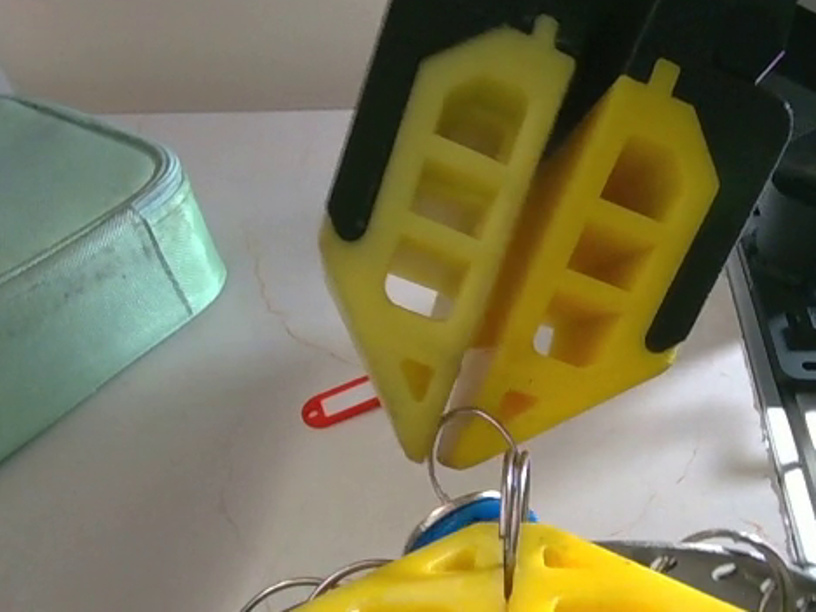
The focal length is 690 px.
On a centred gripper, which side is a bumper pad against the green case near (77, 251) least needed, left or right?
Answer:
right
Turning the photo upside down by flipping it top to bottom, on which side would the green case near (77, 251) appear, right or left?
Answer:
left
Which direction, left or right, in the camera's frame, would you tell someone to slide the gripper so it sits level with the red-tagged key near (314, 412) side to side?
Answer:
left
